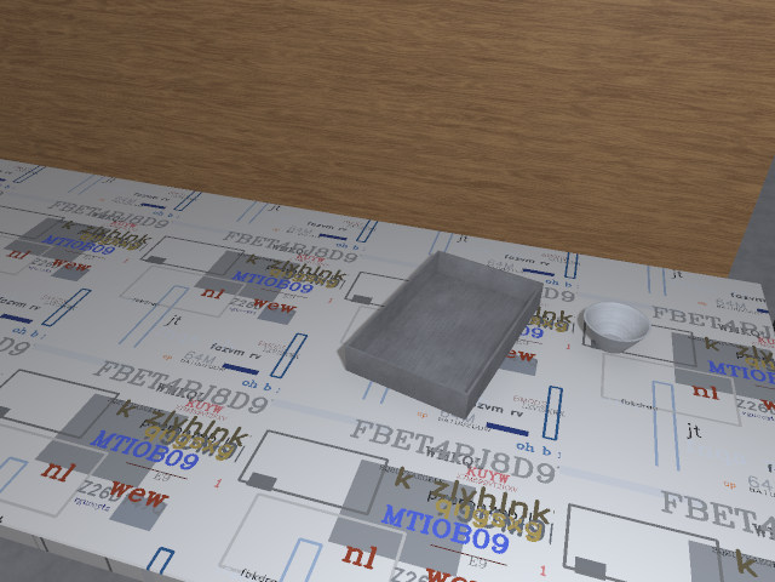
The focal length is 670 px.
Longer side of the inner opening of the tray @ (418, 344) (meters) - 0.273 m
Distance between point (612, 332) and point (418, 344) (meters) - 0.288 m
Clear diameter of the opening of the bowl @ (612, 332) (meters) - 0.086 m
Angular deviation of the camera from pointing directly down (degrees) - 54 deg
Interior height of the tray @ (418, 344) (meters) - 0.040 m
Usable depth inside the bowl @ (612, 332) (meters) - 0.041 m
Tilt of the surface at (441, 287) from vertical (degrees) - 90 deg
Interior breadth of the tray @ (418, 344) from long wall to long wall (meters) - 0.173 m
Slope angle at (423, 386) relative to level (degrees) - 90 deg
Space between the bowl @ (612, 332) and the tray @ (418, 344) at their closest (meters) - 0.074 m
